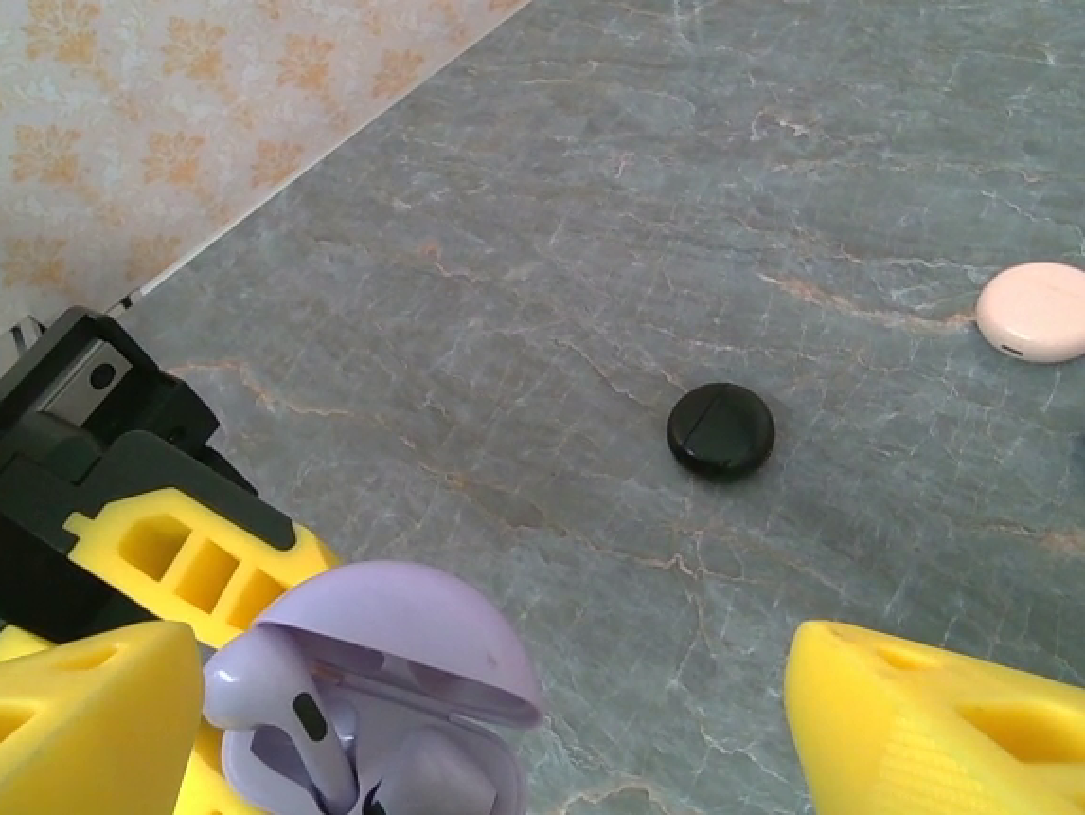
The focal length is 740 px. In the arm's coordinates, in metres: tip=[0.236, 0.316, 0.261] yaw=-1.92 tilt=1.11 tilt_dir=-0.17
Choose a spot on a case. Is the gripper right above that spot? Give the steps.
Case: pixel (409, 649)
Going straight down, the gripper lands at: (541, 693)
Error right in the image ≈ -0.018 m
Error up in the image ≈ 0.005 m
Image right, in the arm's axes = (cos(yaw), sin(yaw)) = (cos(-1.92), sin(-1.92)) = (-0.342, -0.940)
Image up, in the arm's axes = (-sin(yaw), cos(yaw)) = (0.940, -0.342)
Move = error right * image right + error up * image up = -0.018 * (-0.342, -0.940) + 0.005 * (0.940, -0.342) = (0.011, 0.015) m
Target = tip + move = (0.236, 0.316) + (0.011, 0.015) = (0.247, 0.331) m
Distance to move = sqrt(0.011^2 + 0.015^2) = 0.019 m
Lined up (within 0.02 m)? 0.019 < 0.02, so yes
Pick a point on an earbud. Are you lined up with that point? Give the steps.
Earbud: pixel (430, 785)
Going straight down, the gripper lands at: (541, 693)
Error right in the image ≈ -0.019 m
Error up in the image ≈ -0.011 m
Image right, in the arm's axes = (cos(yaw), sin(yaw)) = (cos(-1.92), sin(-1.92)) = (-0.342, -0.940)
Image up, in the arm's axes = (-sin(yaw), cos(yaw)) = (0.940, -0.342)
Move = error right * image right + error up * image up = -0.019 * (-0.342, -0.940) + (-0.011) * (0.940, -0.342) = (-0.004, 0.022) m
Target = tip + move = (0.236, 0.316) + (-0.004, 0.022) = (0.232, 0.338) m
Distance to move = sqrt((-0.004)^2 + 0.022^2) = 0.022 m
Lined up (within 0.02 m)? 0.022 >= 0.02, so no
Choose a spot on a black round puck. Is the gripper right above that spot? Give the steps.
Black round puck: pixel (720, 429)
Going straight down, the gripper lands at: (541, 693)
Error right in the image ≈ 0.033 m
Error up in the image ≈ 0.157 m
Image right, in the arm's axes = (cos(yaw), sin(yaw)) = (cos(-1.92), sin(-1.92)) = (-0.342, -0.940)
Image up, in the arm's axes = (-sin(yaw), cos(yaw)) = (0.940, -0.342)
Move = error right * image right + error up * image up = 0.033 * (-0.342, -0.940) + 0.157 * (0.940, -0.342) = (0.136, -0.085) m
Target = tip + move = (0.236, 0.316) + (0.136, -0.085) = (0.372, 0.231) m
Distance to move = sqrt(0.136^2 + (-0.085)^2) = 0.160 m
Lined up (within 0.02 m)? 0.160 >= 0.02, so no
